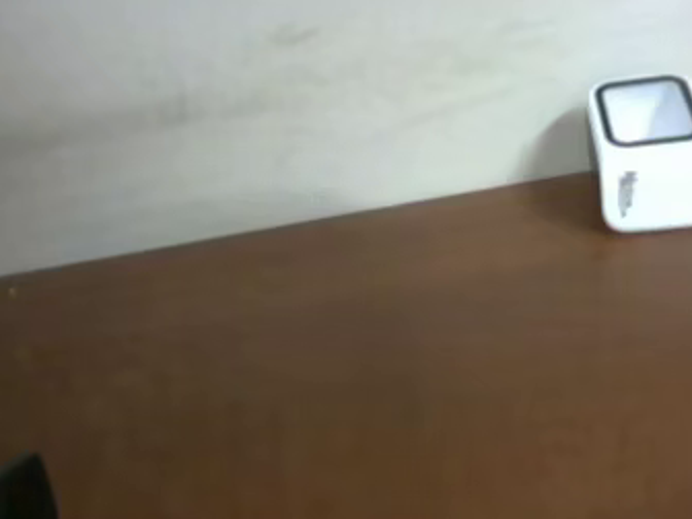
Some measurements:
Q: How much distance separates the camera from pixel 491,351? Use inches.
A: It's about 16.6 inches away.
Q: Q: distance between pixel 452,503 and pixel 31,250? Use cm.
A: About 51.7 centimetres, straight-line.
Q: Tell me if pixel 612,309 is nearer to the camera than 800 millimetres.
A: Yes.
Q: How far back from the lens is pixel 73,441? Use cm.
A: 42.7 centimetres.
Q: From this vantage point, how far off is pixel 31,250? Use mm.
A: Depth: 675 millimetres.
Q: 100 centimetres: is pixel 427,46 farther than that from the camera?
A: No.
